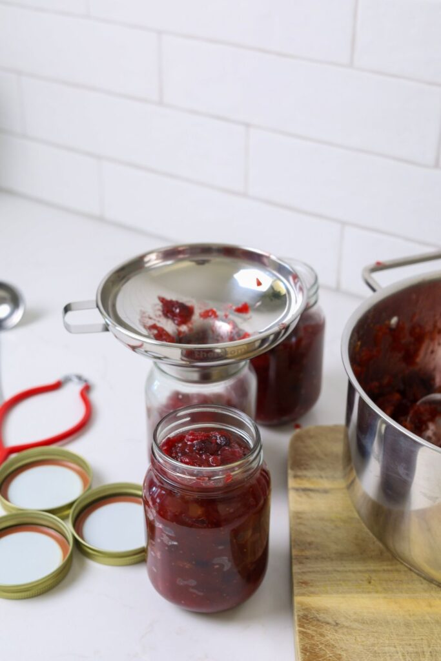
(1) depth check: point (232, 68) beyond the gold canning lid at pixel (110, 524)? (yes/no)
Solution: Yes
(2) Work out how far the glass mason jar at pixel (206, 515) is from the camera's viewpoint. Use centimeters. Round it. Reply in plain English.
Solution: Looking through the camera, the glass mason jar at pixel (206, 515) is about 79 centimetres away.
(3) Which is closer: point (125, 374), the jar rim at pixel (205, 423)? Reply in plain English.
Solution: Of point (125, 374) and the jar rim at pixel (205, 423), the one in front from the camera's view is the jar rim at pixel (205, 423).
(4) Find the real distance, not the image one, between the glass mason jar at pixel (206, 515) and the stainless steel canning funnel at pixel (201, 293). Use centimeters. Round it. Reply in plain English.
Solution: Measured point to point, the glass mason jar at pixel (206, 515) and the stainless steel canning funnel at pixel (201, 293) are 19 centimetres apart.
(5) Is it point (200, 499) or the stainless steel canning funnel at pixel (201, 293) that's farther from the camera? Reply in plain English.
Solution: Of point (200, 499) and the stainless steel canning funnel at pixel (201, 293), the one with the larger depth is the stainless steel canning funnel at pixel (201, 293).
